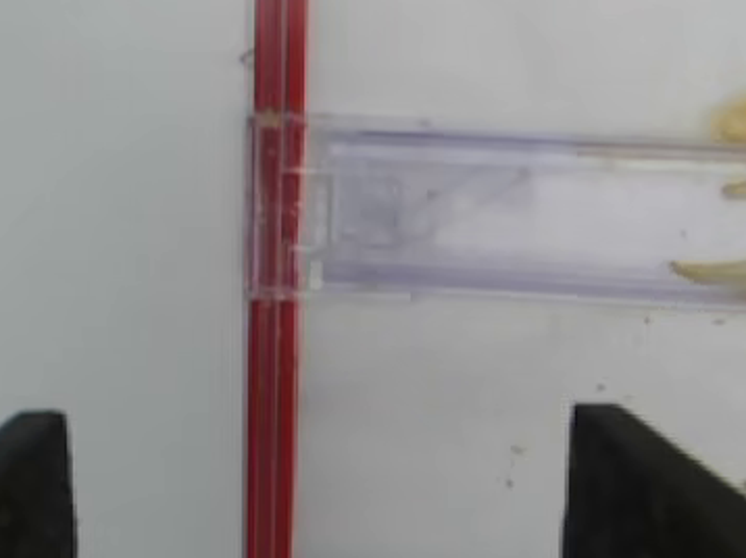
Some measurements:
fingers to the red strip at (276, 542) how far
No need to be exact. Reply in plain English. The fingertips are 128 millimeters from the red strip at (276, 542).
